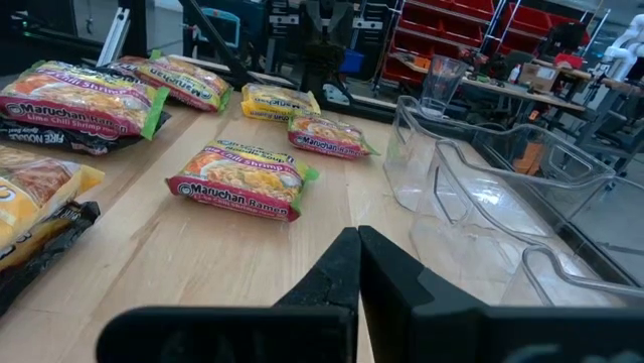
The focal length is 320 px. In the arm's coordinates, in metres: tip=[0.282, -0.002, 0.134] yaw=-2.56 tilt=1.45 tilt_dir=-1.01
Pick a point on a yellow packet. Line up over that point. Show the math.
Yellow packet: at (43, 182)
Going straight down, the gripper lands: below the image
Offset right in the image ~ -0.184 m
Offset up in the image ~ 0.096 m
Image right, in the arm's axes = (cos(yaw), sin(yaw)) = (cos(-2.56), sin(-2.56)) = (-0.836, -0.549)
Image up, in the arm's axes = (-sin(yaw), cos(yaw)) = (0.549, -0.836)
Move = offset right * image right + offset up * image up = -0.184 * (-0.836, -0.549) + 0.096 * (0.549, -0.836) = (0.207, 0.021) m
Goal = tip + move = (0.282, -0.002) + (0.207, 0.021) = (0.489, 0.019) m
Length of the move = sqrt(0.207**2 + 0.021**2) = 0.208 m
Lined up before moving (within 0.02 m)? 0.208 >= 0.02, so no
